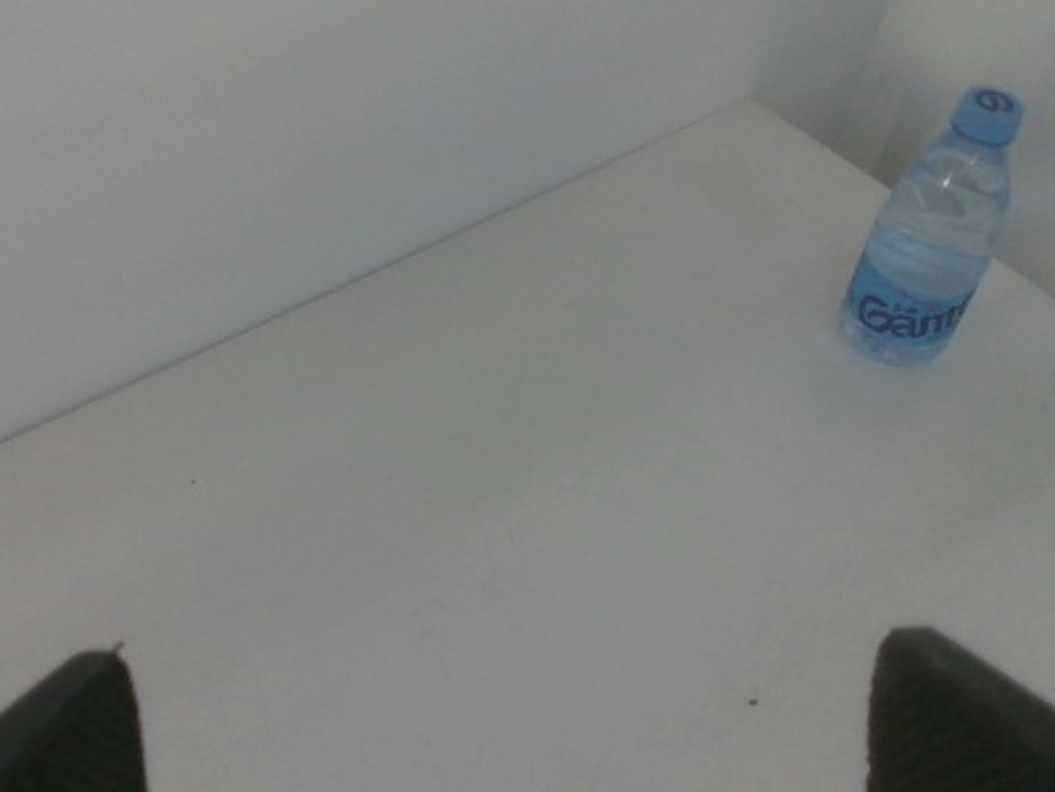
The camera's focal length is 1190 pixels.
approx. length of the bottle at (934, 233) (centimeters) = 15.8
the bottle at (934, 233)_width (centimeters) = 6.0
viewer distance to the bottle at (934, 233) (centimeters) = 61.8
